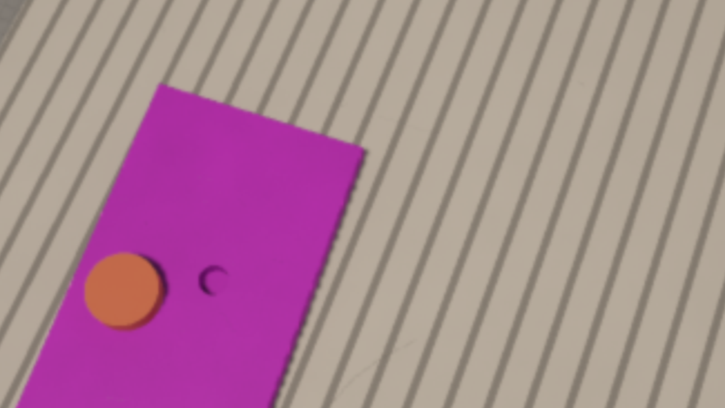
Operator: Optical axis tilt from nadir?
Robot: approximately 18 degrees
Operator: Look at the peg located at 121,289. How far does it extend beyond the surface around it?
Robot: approximately 0.7cm
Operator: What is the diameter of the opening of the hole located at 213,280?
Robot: approximately 0.9cm
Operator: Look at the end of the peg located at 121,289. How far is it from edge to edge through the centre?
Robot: approximately 2.0cm
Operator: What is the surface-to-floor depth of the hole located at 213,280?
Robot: approximately 0.7cm
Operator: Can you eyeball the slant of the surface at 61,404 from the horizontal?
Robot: approximately 0 degrees
